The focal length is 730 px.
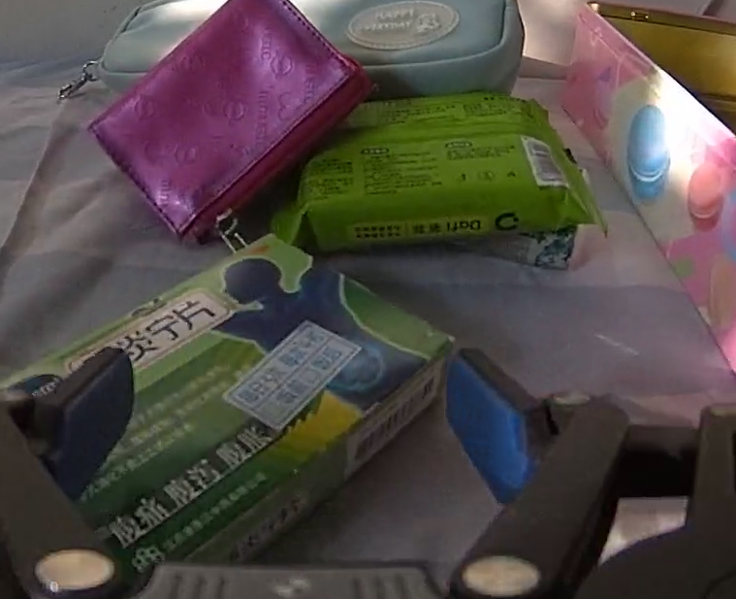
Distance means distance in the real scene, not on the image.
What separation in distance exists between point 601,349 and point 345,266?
0.10m

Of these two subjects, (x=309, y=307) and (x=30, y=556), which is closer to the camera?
(x=30, y=556)

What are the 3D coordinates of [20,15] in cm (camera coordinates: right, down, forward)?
(-23.7, -19.2, 42.8)

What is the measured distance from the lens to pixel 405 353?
8.35 inches

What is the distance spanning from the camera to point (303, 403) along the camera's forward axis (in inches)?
7.61

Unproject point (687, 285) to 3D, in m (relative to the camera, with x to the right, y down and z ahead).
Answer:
(0.140, -0.002, 0.296)

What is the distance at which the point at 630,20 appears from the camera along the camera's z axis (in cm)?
43.8

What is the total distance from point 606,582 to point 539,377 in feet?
0.62

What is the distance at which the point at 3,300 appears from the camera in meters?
0.24

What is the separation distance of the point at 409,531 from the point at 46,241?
186mm

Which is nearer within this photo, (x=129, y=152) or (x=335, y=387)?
(x=335, y=387)

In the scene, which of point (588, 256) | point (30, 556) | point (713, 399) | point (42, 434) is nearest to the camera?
point (30, 556)

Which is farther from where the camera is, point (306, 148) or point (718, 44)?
point (718, 44)

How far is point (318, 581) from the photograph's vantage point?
0.07 m

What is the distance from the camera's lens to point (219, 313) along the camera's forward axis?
0.709ft

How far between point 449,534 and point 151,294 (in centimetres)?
13.9

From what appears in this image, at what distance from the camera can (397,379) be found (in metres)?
0.20

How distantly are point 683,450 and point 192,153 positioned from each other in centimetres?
23.0

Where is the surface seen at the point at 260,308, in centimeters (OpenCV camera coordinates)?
(-3.3, 0.3, 22.0)

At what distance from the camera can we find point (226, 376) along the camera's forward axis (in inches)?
7.75

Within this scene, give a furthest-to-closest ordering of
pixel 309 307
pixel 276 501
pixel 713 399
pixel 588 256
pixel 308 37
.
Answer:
pixel 588 256, pixel 308 37, pixel 713 399, pixel 309 307, pixel 276 501

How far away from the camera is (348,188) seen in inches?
10.75

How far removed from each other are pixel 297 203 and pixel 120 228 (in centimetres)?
7.6
